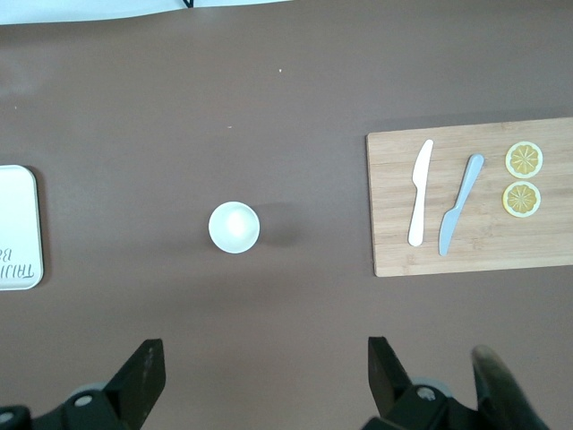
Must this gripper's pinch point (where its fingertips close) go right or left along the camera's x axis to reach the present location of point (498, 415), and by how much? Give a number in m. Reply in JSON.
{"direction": "right", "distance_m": 0.068}

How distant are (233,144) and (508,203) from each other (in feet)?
1.53

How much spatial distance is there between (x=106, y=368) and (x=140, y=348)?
597 mm

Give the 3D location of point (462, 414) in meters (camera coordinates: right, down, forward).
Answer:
(0.051, 0.058, 0.100)

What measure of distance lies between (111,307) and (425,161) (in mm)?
598

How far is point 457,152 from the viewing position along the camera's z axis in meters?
0.56

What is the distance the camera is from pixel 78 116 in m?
0.60

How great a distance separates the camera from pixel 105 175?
1.982ft

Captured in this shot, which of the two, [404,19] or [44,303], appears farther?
[44,303]

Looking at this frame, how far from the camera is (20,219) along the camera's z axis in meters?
0.61

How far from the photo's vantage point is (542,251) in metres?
0.56

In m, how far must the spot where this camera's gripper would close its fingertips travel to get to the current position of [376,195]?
0.44

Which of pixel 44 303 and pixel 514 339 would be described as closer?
pixel 514 339

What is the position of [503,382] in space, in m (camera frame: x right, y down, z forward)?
(0.087, 0.067, 0.139)

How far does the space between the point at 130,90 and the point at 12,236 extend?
33.7cm

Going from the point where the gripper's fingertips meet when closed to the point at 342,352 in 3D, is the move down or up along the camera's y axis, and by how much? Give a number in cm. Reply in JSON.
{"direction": "down", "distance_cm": 17.5}

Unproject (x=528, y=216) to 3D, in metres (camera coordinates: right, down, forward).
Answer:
(0.393, 0.000, 0.562)

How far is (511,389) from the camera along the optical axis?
132mm

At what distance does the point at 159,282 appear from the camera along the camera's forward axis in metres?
0.61

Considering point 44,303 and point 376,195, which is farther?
point 44,303

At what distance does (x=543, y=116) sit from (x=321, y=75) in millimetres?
371

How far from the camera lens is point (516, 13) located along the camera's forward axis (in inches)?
22.00

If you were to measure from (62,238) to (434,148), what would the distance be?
66.1 centimetres

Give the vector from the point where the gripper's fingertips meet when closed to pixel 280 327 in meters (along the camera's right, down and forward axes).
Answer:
(-0.003, 0.133, 0.437)

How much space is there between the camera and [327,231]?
23.20 inches
